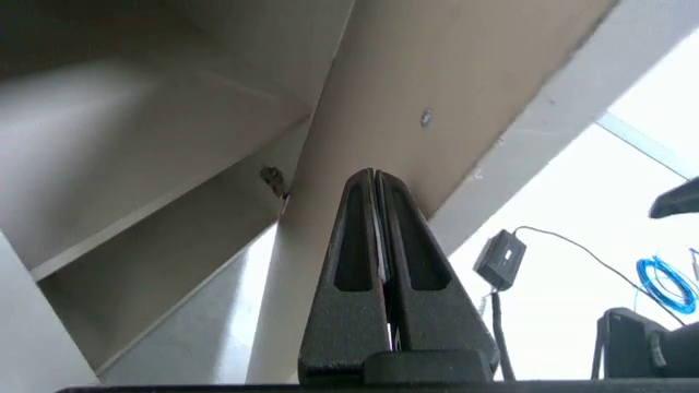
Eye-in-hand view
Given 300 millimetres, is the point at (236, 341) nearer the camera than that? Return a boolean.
False

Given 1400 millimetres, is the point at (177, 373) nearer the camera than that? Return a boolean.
True

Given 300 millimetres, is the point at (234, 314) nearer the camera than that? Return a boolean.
False

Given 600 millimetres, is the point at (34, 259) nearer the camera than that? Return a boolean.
True

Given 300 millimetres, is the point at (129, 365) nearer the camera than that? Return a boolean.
False

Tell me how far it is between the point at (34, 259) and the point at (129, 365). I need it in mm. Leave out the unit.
428

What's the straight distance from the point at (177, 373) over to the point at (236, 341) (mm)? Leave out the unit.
115

